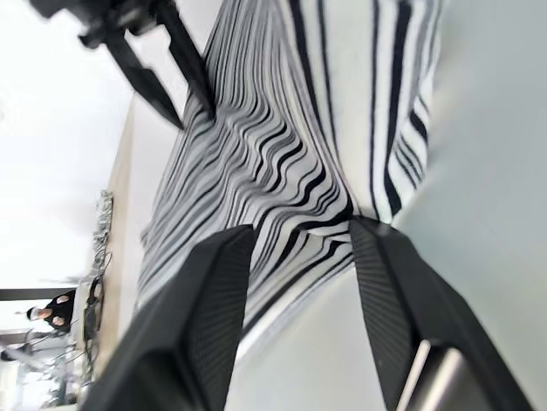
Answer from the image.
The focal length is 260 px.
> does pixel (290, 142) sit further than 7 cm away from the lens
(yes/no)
yes
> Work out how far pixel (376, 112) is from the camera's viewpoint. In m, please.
0.086 m
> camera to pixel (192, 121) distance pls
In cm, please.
23.2 cm
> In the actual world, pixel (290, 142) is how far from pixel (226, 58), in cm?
11.7 cm
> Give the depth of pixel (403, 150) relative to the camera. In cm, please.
8.6 cm
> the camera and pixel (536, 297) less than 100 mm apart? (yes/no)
yes
